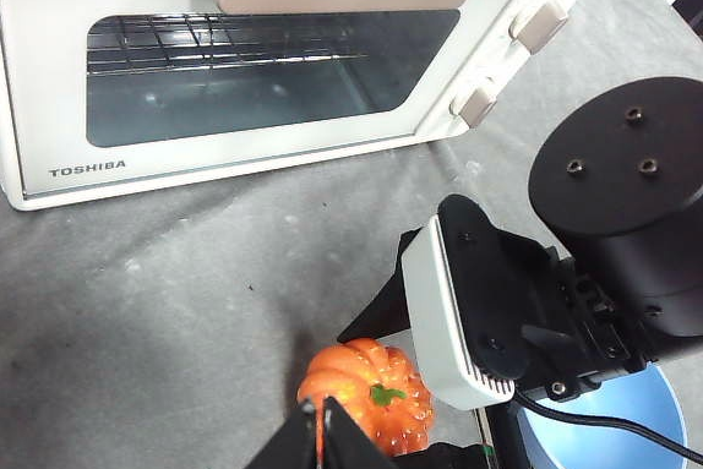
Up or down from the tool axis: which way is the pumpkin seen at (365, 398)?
Down
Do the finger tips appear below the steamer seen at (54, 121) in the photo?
Yes
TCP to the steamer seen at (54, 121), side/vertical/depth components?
Left 130 millimeters, then up 48 millimeters, then forward 177 millimeters
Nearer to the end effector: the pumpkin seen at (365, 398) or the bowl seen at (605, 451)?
The pumpkin
